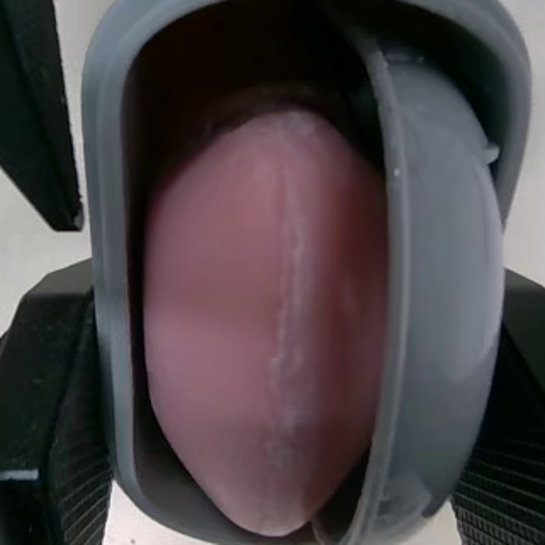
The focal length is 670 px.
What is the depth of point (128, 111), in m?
0.063
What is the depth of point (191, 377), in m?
0.062
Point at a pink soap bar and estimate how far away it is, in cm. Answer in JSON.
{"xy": [264, 303], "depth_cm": 5.7}
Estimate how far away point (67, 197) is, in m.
0.066
